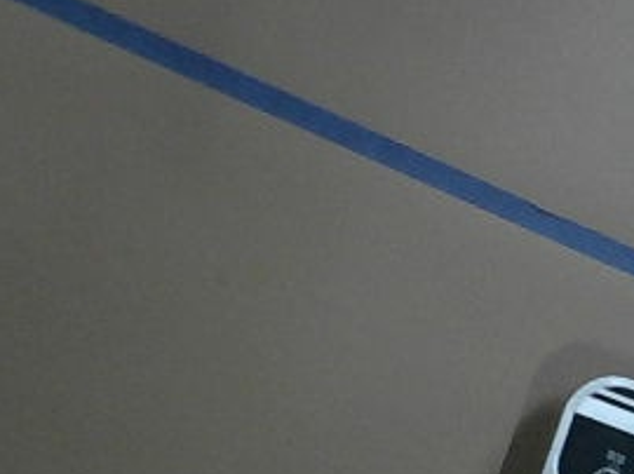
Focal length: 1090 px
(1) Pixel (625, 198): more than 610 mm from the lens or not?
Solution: No
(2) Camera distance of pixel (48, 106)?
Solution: Depth: 399 mm.
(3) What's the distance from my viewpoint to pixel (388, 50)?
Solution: 412 mm from the camera.
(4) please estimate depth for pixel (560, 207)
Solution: About 410 mm.
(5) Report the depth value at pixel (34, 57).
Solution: 401 mm.
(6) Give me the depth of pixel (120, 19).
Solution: Maybe 405 mm.
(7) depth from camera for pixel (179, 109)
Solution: Its depth is about 403 mm.
